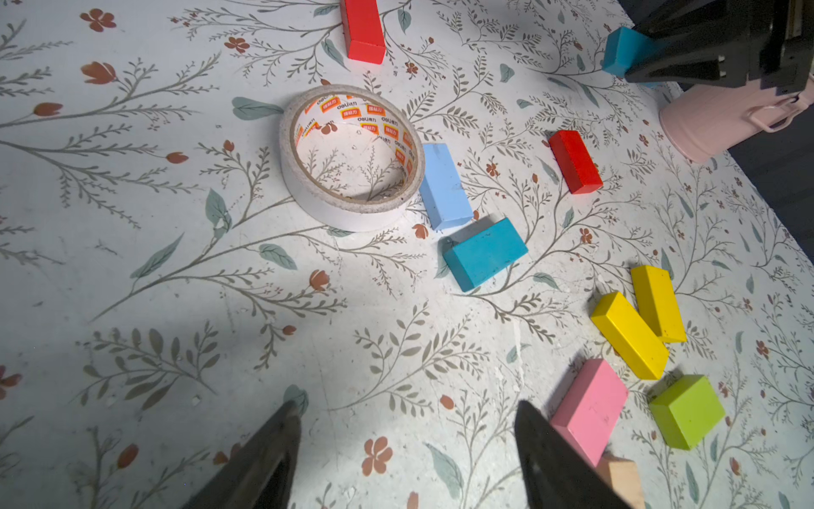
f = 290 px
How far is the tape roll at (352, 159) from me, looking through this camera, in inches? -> 8.1
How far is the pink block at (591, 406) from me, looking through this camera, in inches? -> 7.4
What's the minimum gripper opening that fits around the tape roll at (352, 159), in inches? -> 3.5
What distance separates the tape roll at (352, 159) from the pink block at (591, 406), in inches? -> 8.9
